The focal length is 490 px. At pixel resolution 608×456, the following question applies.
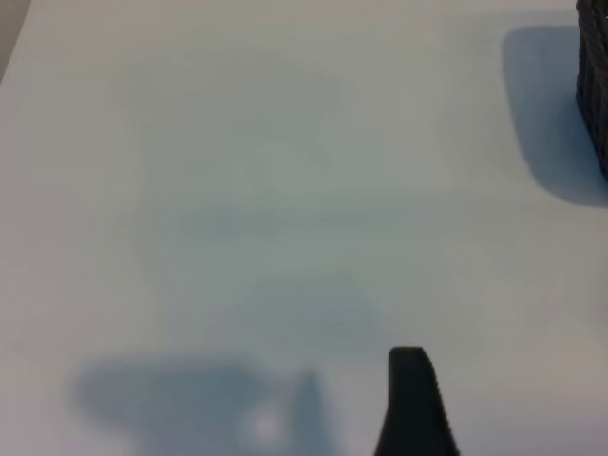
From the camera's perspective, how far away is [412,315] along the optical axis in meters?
0.34

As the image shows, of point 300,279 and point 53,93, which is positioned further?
point 53,93

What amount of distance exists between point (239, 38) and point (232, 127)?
0.385 feet

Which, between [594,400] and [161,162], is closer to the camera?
[594,400]

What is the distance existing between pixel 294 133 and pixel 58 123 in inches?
8.19

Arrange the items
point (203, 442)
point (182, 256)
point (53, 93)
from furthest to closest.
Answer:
point (53, 93) > point (182, 256) > point (203, 442)

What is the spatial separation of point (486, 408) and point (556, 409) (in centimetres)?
4.2

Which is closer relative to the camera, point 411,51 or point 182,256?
point 182,256

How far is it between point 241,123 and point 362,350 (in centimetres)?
22.3

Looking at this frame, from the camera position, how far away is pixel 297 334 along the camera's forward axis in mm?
333

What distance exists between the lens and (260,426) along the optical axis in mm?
303

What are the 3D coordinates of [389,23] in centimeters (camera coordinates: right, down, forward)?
(8.0, -19.6, 50.2)

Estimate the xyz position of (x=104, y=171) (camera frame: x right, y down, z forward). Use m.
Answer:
(-0.170, -0.036, 0.407)

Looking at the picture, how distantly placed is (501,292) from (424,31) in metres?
0.28

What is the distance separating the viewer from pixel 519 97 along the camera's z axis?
446 mm

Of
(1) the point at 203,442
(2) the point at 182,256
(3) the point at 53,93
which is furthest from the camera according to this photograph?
(3) the point at 53,93

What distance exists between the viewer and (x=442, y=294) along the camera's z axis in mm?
347

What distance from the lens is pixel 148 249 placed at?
369 millimetres

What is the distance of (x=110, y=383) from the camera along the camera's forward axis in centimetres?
31.7

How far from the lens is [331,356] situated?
0.33 metres

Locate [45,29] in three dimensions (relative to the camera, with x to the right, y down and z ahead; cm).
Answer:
(-26.8, -18.8, 50.1)

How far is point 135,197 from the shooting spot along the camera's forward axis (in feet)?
1.29

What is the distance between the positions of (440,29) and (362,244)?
26.1 centimetres
